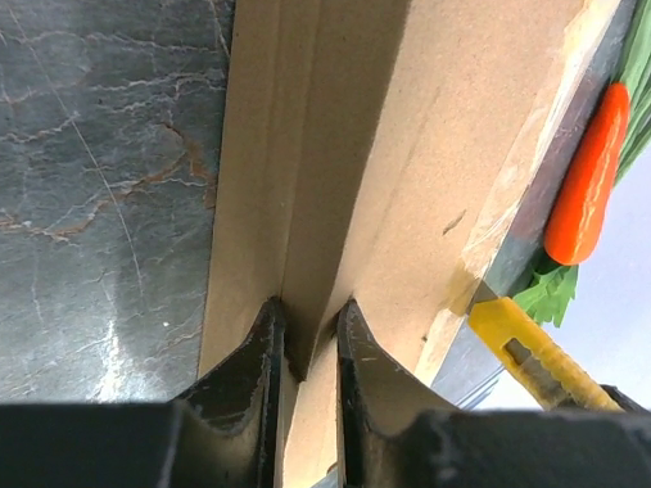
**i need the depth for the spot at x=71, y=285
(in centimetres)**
12.4 centimetres

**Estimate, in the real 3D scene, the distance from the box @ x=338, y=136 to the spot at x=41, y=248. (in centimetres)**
7.2 centimetres

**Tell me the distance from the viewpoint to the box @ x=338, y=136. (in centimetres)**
10.2 centimetres

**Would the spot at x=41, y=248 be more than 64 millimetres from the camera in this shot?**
yes

